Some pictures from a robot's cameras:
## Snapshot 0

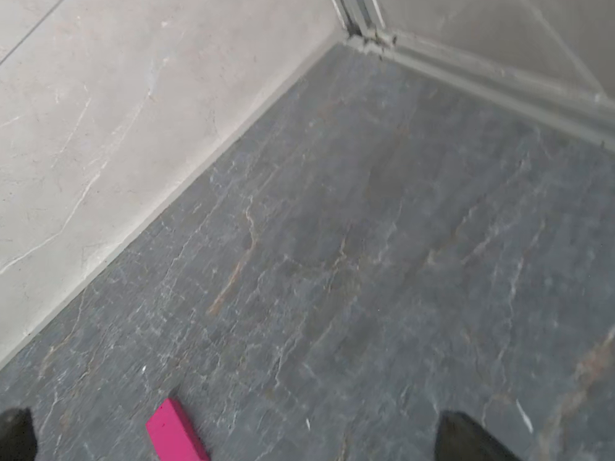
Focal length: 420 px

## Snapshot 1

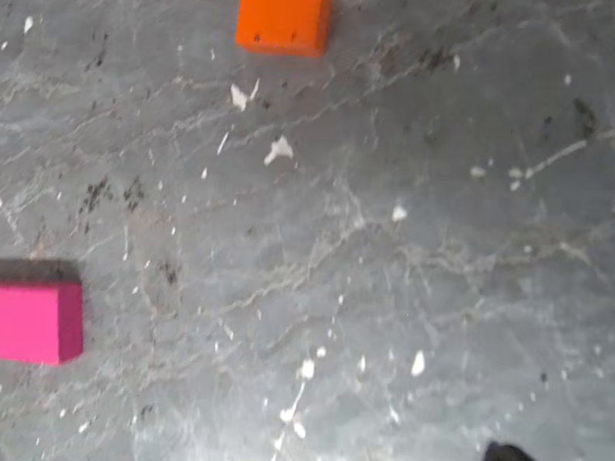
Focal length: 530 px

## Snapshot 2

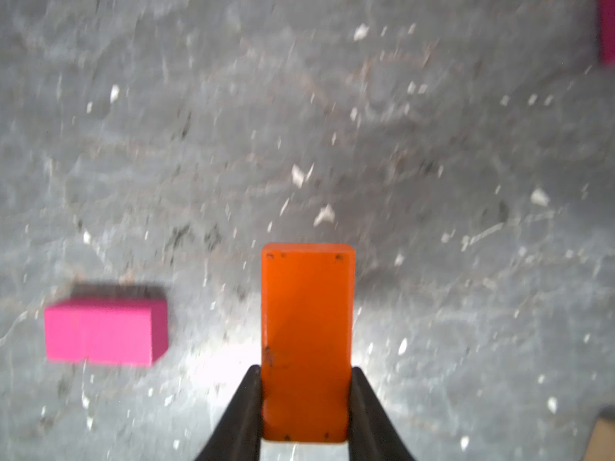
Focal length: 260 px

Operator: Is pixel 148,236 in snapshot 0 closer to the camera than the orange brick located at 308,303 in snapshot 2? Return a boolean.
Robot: False
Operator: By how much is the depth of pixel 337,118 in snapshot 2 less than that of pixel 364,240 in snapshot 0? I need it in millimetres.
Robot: 217 millimeters
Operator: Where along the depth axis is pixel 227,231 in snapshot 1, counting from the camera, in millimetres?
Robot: 196 millimeters
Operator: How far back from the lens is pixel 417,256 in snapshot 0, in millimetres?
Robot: 330 millimeters
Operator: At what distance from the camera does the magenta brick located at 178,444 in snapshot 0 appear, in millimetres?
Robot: 318 millimeters
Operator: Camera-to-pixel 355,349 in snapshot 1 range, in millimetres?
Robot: 187 millimeters
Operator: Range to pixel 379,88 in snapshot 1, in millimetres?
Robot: 178 millimeters
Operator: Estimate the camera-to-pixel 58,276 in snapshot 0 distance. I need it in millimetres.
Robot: 498 millimeters
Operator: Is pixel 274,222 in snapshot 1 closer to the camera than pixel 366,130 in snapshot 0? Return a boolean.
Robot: True
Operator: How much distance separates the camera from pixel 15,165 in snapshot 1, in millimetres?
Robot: 222 millimeters
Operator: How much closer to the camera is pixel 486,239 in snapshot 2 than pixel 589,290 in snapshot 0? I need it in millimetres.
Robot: 139 millimeters
